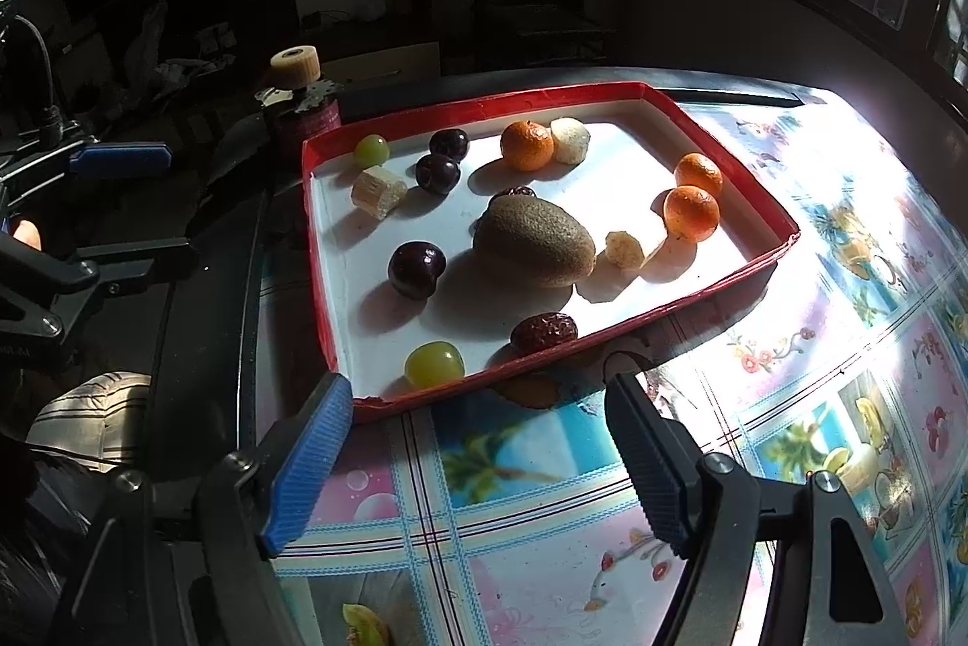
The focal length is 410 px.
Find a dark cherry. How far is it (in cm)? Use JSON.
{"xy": [415, 264], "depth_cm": 19.9}
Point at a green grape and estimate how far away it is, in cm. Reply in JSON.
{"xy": [434, 365], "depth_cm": 17.0}
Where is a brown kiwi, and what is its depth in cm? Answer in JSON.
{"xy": [528, 240], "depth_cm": 19.3}
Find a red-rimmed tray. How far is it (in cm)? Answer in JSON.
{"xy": [367, 328], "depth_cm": 20.2}
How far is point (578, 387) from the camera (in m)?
0.185
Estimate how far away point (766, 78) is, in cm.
109.8
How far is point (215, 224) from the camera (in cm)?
24.7
